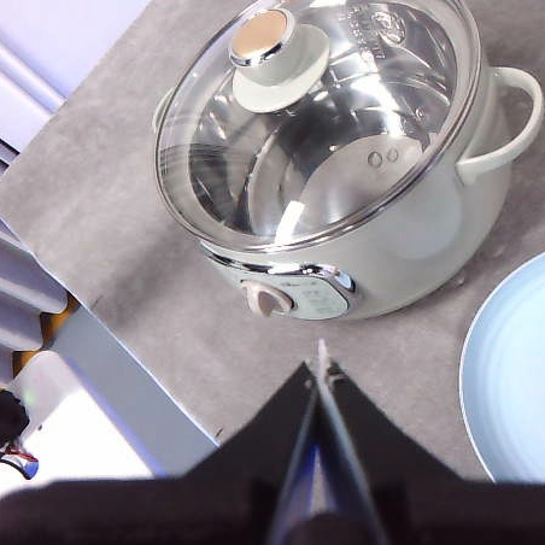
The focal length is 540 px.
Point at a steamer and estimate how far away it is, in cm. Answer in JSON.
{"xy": [406, 240], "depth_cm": 33.6}
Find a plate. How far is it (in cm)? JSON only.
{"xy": [528, 368], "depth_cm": 36.1}
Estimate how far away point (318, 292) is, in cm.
35.5
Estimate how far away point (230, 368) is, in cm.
46.8
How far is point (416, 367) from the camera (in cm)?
40.0
